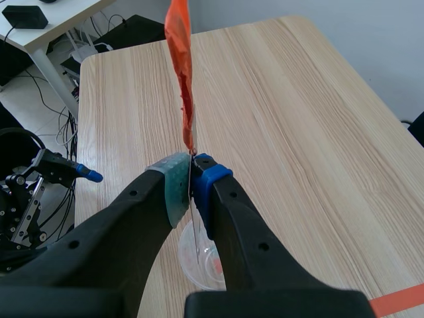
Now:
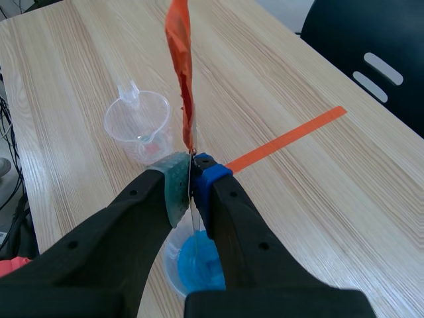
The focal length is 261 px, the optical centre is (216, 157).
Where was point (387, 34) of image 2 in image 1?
out of view
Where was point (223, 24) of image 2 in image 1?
[325, 107]
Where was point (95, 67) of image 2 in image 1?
[172, 132]
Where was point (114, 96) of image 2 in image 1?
hidden
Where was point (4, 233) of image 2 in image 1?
hidden
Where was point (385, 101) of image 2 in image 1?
out of view
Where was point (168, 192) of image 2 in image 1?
on the gripper
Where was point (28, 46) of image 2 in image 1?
[109, 90]
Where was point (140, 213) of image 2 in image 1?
on the gripper
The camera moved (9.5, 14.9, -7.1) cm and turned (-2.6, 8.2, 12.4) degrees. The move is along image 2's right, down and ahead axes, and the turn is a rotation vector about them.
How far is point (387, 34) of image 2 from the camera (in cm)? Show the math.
Same point in image 1: out of view, so can't triangulate
Estimated depth ≈ 54.3 cm
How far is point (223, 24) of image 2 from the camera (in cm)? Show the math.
Same point in image 1: (325, 107)
Lens distortion: small
Without the rotation = (325, 107) rotated by (2.6, -8.2, -12.4) degrees = (271, 80)
Shift in y = 80 - 24 = 56 px
Pixels from centre = 80 - 157 = -77 px
Depth = (focal length * move down - pixels from centre * move ahead) / shift = (261 * 14.9 - (-77) * (-7.1)) / 56 = (3888.9 - 546.7) / 56 = 3342.2 / 56 = 59.7 cm
